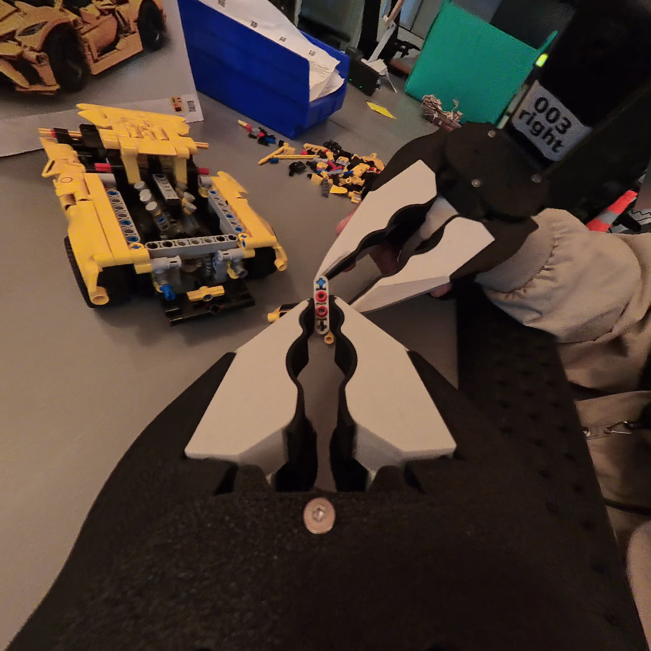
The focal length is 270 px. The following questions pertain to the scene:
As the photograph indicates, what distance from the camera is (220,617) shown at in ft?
0.13

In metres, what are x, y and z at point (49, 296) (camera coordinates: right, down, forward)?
(-0.174, -0.018, 0.172)

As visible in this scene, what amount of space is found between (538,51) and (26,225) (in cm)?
145.6

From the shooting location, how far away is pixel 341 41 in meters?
1.22

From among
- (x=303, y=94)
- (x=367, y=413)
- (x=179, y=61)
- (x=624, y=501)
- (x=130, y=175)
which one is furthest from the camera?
(x=303, y=94)

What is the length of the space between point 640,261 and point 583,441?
0.618 ft

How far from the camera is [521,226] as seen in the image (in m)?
0.17

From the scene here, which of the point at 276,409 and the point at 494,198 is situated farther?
the point at 494,198

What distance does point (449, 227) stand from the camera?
16.1 centimetres

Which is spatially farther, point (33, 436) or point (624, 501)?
point (624, 501)

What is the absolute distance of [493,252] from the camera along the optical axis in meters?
0.16

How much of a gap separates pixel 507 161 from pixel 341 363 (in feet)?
0.56

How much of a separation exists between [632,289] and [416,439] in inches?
12.52

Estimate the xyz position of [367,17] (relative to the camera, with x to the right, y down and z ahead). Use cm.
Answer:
(34.4, -253.7, 224.7)

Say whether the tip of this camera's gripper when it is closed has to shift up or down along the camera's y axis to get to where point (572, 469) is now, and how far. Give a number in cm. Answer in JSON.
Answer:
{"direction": "down", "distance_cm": 11.6}

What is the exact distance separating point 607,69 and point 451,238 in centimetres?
8.6

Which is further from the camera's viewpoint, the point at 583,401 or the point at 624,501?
the point at 583,401

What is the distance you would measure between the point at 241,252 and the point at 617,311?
0.34 m

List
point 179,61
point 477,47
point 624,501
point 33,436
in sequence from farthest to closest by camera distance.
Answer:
point 477,47
point 179,61
point 624,501
point 33,436

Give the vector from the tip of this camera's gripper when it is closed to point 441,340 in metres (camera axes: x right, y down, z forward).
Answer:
(0.115, 0.029, 0.118)

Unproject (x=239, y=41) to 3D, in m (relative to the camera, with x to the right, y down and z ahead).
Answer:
(-0.117, -0.388, 0.373)

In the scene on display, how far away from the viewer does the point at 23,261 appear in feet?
0.59

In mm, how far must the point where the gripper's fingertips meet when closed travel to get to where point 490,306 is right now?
235

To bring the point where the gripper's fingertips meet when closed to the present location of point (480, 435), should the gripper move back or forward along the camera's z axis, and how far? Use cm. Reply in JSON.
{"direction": "back", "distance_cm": 8.5}

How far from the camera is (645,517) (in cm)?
20.2

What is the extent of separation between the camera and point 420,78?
1079mm

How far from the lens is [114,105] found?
288mm
